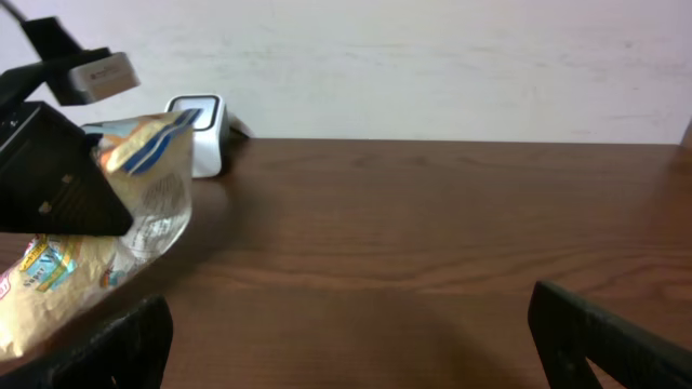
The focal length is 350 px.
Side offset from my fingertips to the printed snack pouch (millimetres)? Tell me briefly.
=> 176 millimeters left, more or less.
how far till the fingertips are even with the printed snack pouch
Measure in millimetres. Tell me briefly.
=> I'd say 110 millimeters.
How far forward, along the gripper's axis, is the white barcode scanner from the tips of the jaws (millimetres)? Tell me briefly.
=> 395 millimeters.
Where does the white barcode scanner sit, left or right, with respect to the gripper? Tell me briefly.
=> My answer: left.
